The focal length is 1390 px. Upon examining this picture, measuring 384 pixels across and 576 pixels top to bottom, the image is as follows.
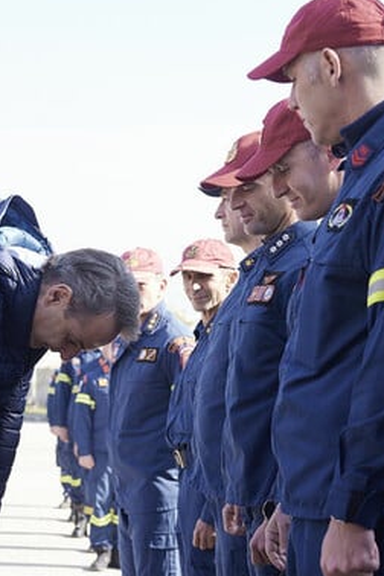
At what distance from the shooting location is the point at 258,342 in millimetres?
5732

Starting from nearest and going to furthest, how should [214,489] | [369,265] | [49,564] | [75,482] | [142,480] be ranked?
[369,265] → [214,489] → [142,480] → [49,564] → [75,482]

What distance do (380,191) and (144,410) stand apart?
498cm

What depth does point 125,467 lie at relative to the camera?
335 inches

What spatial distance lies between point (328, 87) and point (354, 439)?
1.23 meters

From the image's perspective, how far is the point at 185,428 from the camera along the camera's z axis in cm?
792

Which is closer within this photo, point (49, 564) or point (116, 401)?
point (116, 401)

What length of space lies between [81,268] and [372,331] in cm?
139

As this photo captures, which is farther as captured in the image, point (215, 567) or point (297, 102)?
point (215, 567)

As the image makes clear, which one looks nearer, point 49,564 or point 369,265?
point 369,265

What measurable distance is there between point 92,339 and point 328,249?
44.7 inches

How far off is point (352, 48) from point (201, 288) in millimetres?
4742

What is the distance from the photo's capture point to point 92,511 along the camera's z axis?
654 inches

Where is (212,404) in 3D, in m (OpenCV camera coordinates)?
(0.10, 0.57, 6.76)

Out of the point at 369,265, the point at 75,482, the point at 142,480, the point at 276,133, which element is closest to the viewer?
the point at 369,265

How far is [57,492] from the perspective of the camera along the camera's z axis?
93.7 ft

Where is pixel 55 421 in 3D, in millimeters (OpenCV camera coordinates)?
(-1976, 1931, 20101)

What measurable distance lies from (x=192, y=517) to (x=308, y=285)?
3616 mm

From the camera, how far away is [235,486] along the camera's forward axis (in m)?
5.72

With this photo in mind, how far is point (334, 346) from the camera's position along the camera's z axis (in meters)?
3.99

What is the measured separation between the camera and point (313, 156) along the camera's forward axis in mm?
5425

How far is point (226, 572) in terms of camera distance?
6181mm

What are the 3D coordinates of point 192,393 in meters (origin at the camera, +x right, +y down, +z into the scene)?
(0.00, 0.58, 7.55)
